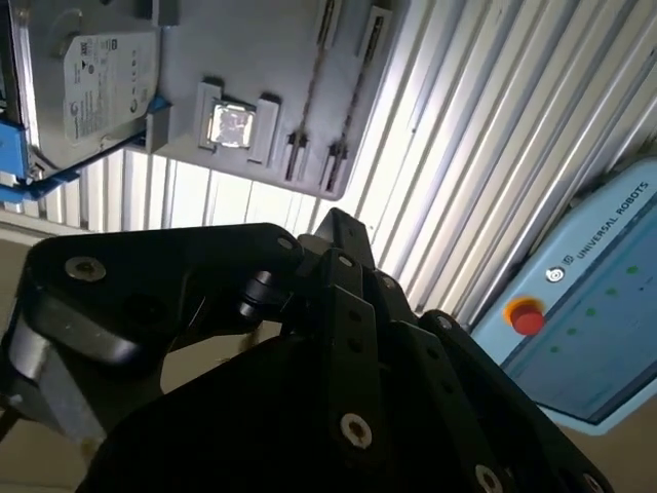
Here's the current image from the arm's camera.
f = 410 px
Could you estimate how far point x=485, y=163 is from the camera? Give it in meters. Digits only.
0.358
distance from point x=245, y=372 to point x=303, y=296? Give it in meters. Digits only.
0.038
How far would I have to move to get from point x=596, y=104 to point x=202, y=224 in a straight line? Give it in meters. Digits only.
0.364
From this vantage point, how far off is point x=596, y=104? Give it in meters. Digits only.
0.331
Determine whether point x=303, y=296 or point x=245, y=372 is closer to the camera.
point x=245, y=372
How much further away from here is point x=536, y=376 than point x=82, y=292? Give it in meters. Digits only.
0.379
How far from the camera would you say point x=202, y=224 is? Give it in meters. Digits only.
0.399
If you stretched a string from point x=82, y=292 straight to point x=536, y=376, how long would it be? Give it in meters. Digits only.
0.487
